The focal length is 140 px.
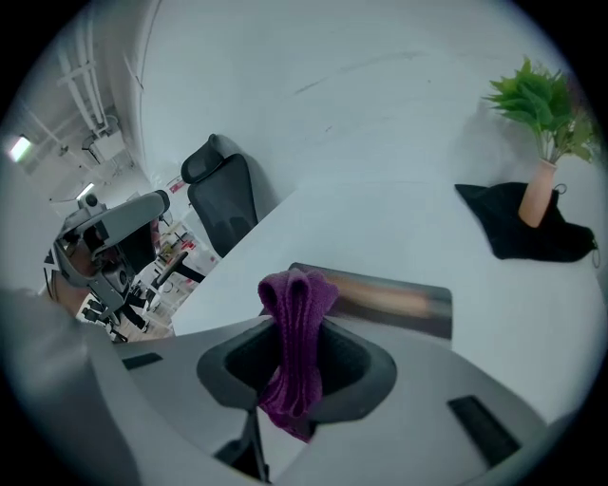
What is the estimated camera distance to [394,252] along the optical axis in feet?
0.652

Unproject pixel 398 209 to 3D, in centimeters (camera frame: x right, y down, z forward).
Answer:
(20.0, -7.2, 26.5)

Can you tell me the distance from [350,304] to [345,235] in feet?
0.444

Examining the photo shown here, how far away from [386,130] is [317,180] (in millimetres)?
273

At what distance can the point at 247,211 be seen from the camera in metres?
0.669

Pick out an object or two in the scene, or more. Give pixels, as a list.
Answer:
- cloth [293,314]

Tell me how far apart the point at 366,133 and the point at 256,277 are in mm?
434

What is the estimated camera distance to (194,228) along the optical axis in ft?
3.680

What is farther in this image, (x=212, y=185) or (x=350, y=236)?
(x=212, y=185)

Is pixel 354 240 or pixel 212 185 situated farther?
pixel 212 185

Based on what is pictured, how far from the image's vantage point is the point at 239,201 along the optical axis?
2.154 ft

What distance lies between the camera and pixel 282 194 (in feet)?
2.065

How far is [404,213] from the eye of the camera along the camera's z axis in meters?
0.250

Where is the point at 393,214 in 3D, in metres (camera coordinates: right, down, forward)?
(0.182, -0.058, 0.257)

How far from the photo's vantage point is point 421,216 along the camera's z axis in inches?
8.91

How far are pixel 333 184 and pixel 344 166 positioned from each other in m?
0.075

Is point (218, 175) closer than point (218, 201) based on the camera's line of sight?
Yes

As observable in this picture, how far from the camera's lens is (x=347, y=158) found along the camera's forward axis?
376 mm
